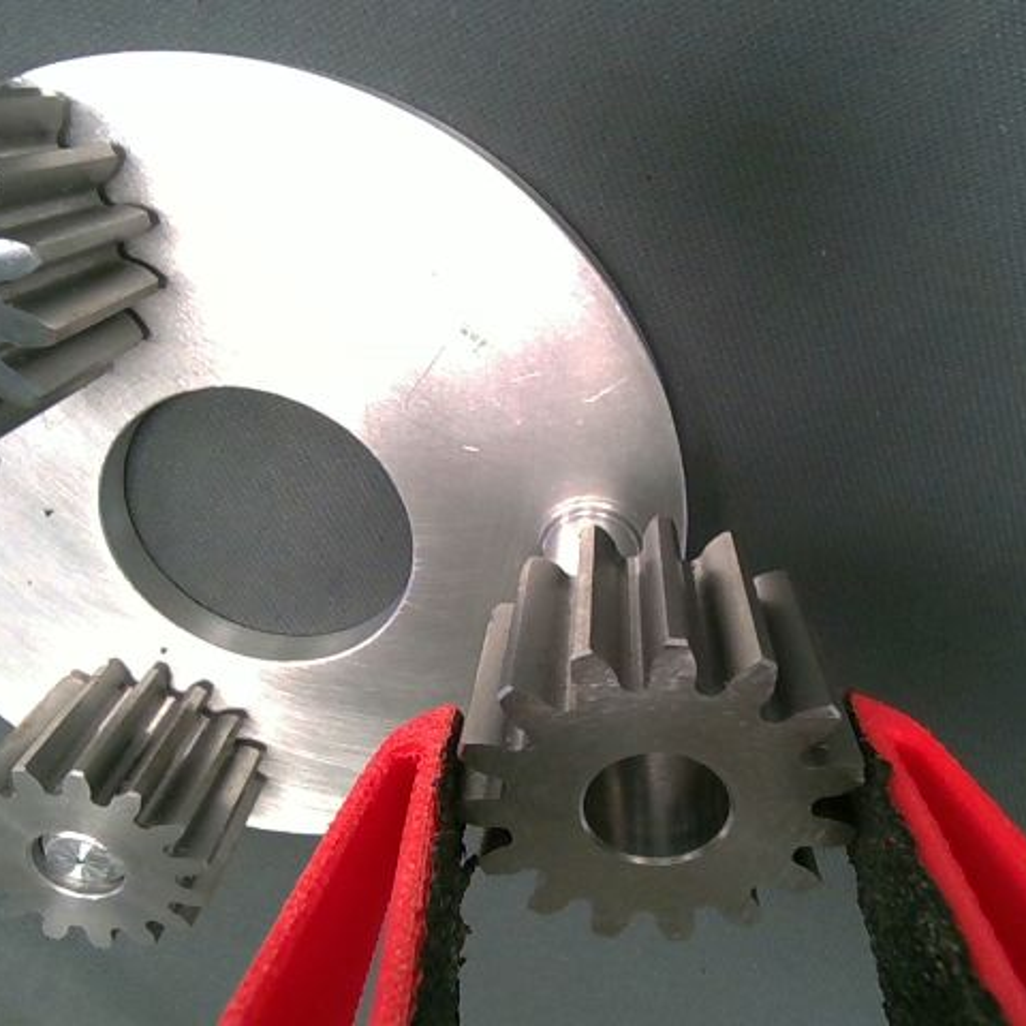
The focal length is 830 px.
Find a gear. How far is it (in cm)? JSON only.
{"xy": [661, 749], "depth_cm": 8.1}
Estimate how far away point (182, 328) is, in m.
0.115
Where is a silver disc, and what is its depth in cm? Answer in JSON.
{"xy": [362, 272], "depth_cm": 11.2}
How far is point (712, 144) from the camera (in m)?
0.108
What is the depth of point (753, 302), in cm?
11.8
